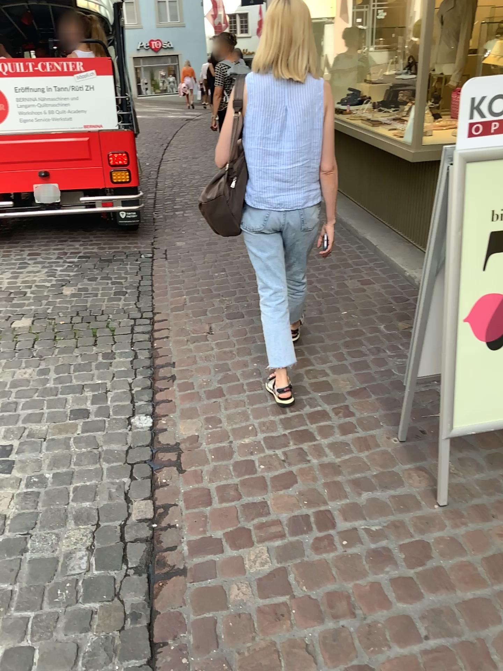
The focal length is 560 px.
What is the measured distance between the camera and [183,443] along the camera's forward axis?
236 centimetres

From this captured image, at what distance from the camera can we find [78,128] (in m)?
4.23

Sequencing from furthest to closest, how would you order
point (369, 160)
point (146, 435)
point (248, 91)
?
point (369, 160) → point (146, 435) → point (248, 91)

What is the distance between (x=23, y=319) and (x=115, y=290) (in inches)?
25.6

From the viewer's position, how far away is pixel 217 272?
13.4 feet

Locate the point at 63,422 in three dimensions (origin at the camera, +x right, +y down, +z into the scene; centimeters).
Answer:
(-83, 42, 248)

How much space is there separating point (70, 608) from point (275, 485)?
0.80m

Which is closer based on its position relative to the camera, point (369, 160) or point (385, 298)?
point (385, 298)

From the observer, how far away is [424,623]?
1562 mm

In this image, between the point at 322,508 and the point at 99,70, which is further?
the point at 99,70

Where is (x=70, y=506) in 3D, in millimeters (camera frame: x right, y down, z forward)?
(-651, 644, 2025)

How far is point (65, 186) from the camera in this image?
4375mm

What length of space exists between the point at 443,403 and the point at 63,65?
3662 millimetres

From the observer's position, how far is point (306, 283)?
12.5 ft

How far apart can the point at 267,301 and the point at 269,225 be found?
0.33m

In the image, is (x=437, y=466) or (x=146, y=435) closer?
(x=437, y=466)

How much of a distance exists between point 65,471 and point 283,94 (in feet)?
5.48

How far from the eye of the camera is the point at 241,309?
11.5ft

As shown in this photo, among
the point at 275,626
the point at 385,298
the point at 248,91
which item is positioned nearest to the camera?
the point at 275,626

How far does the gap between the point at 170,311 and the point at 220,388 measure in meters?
0.95

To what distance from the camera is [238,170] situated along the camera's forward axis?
224 cm

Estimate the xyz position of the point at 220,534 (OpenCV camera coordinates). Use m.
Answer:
(-0.10, 0.70, 1.90)

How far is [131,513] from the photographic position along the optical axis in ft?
6.56
